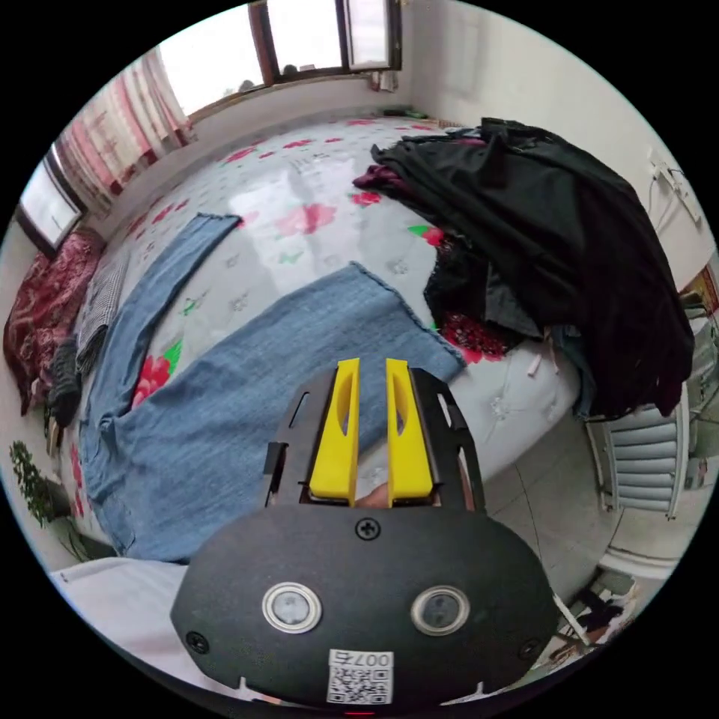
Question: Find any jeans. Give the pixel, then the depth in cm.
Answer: (299,359), 30.6 cm

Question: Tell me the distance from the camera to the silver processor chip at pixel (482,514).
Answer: No silver processor chip in view

